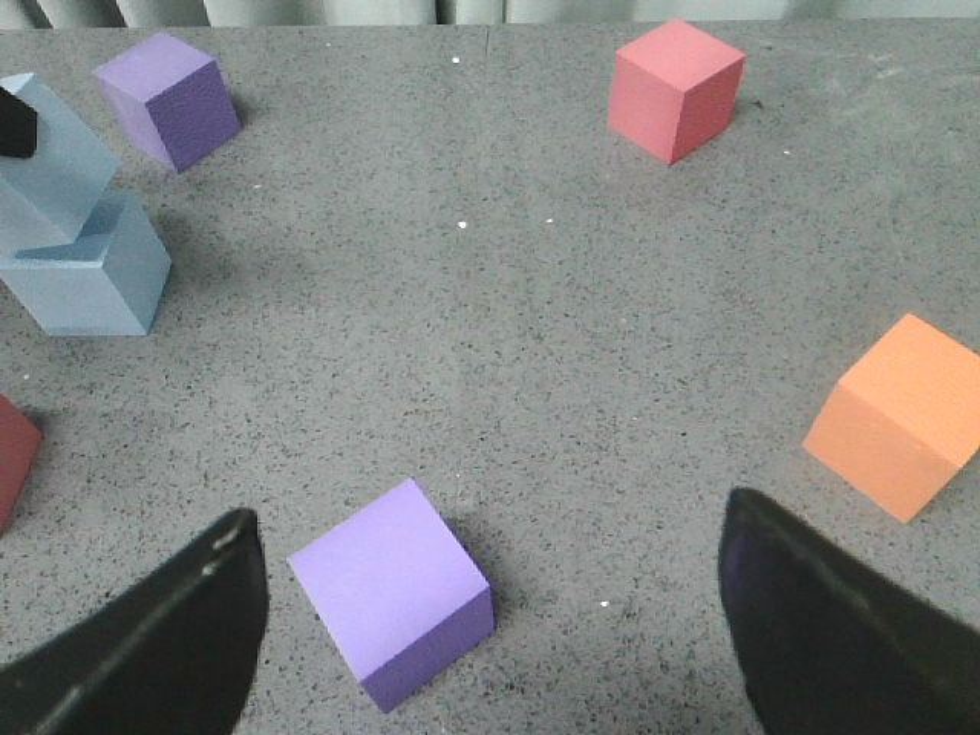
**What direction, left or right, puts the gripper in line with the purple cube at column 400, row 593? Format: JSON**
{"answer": "left"}

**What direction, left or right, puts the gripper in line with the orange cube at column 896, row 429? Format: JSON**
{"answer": "right"}

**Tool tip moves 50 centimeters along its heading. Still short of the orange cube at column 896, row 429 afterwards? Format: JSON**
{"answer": false}

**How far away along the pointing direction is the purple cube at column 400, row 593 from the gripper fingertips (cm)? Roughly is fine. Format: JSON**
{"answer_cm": 15}

